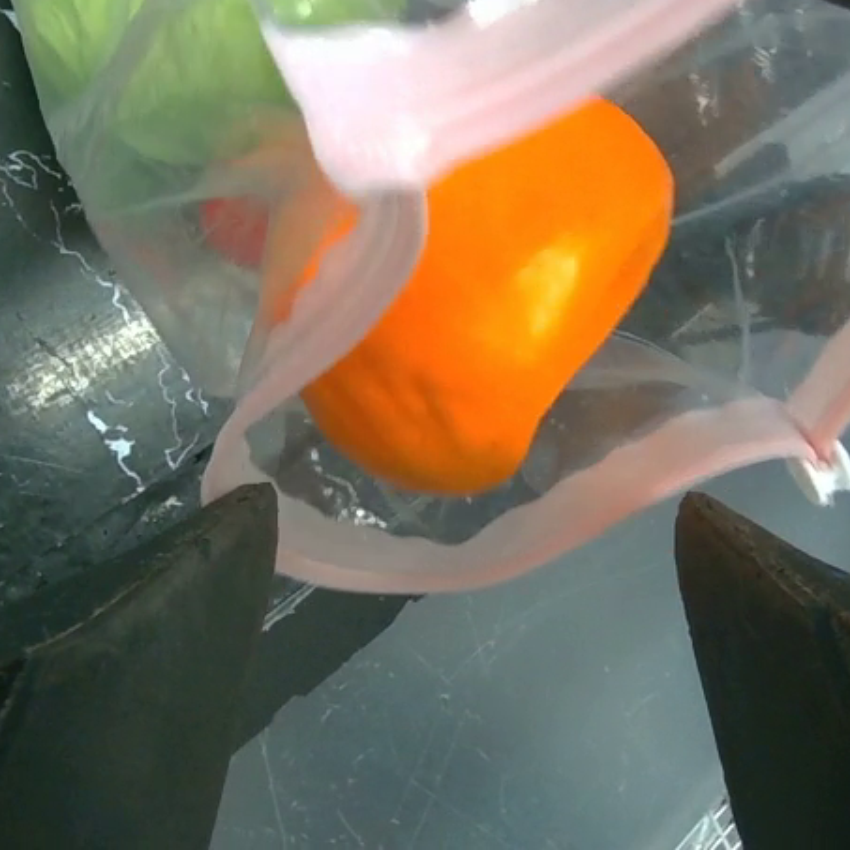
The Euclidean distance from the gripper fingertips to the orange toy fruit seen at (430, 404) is 3 cm.
